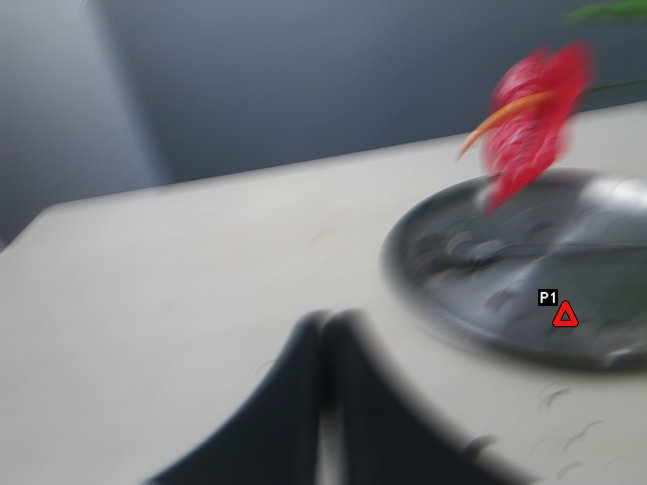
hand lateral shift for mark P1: right by 18.3cm
